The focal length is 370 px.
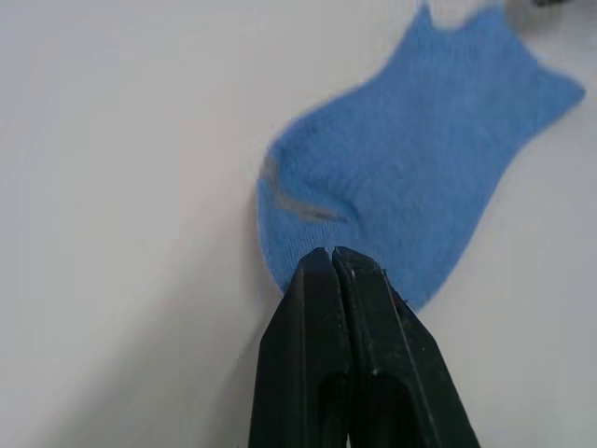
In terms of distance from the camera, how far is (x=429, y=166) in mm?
128

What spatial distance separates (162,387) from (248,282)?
0.117ft

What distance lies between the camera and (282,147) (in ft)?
0.420

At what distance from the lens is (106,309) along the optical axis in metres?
0.106

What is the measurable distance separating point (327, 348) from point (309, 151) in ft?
0.264

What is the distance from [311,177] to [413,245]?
0.039 meters

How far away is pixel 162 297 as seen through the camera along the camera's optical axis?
10.9 centimetres

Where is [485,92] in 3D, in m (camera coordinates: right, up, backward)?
(0.080, 0.055, -0.155)

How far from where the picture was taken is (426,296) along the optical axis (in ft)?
0.351

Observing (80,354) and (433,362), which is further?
(80,354)

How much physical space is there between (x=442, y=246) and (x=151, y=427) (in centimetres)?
9.5

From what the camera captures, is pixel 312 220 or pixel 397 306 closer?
pixel 397 306

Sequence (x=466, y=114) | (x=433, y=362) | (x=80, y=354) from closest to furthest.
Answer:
1. (x=433, y=362)
2. (x=80, y=354)
3. (x=466, y=114)

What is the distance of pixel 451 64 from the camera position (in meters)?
0.159

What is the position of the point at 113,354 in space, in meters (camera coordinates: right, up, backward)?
(-0.050, -0.036, -0.100)

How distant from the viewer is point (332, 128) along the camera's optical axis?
0.132m

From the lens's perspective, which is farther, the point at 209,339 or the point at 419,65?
the point at 419,65

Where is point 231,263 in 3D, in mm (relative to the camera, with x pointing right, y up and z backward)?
(-20, -12, -112)

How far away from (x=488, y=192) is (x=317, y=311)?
9.5 centimetres

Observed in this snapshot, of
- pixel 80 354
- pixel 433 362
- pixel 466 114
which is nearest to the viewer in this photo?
pixel 433 362

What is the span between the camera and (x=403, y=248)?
0.112m

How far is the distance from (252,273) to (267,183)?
0.031m

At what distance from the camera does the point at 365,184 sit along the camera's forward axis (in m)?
0.121
